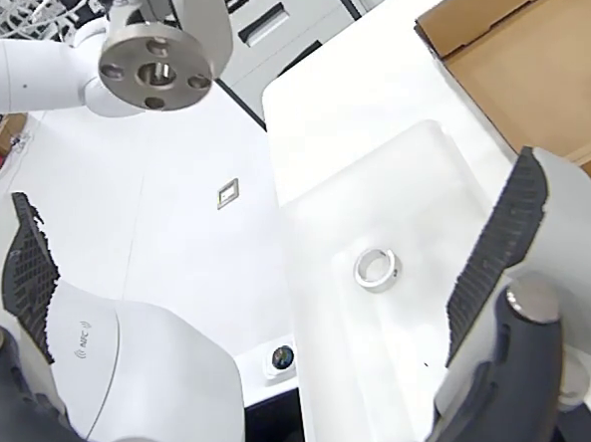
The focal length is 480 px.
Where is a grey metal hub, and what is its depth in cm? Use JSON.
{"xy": [151, 65], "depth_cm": 23.1}
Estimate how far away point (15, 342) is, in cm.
8.1
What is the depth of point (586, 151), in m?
0.368
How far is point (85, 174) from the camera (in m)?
3.780
